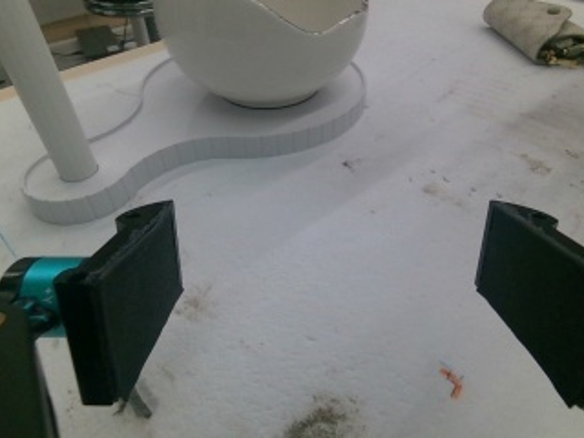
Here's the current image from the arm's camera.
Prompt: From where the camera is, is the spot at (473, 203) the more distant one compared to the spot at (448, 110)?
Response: Nope

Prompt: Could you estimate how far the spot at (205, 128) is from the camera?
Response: Approximately 24.8 cm

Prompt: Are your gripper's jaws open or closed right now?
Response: Open, holding nothing

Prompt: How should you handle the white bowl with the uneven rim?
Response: Grip it gently and keep it level, since it looks breakable and its rim is uneven.

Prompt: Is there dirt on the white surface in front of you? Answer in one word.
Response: Yes

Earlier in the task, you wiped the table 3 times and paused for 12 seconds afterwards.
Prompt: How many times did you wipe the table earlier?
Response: You wiped the table 3 times.

